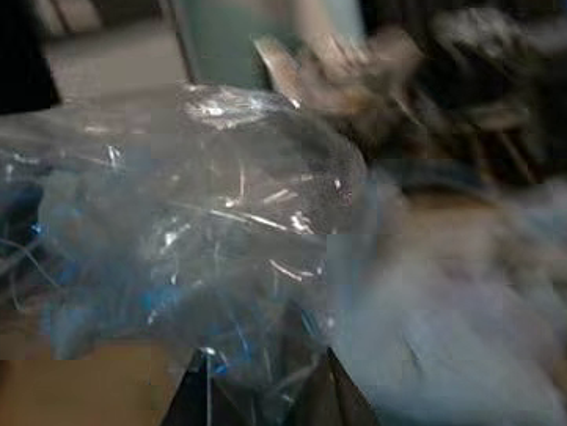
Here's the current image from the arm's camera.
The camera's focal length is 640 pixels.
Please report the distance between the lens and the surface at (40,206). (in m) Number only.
0.107
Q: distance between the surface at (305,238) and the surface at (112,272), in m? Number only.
0.031
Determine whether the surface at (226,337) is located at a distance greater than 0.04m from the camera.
yes
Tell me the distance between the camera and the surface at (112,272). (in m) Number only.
0.099
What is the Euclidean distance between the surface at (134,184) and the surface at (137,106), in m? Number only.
0.028
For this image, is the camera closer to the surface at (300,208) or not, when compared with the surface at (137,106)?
yes
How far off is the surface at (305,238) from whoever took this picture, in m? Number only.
0.099
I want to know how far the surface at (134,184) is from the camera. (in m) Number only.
0.106
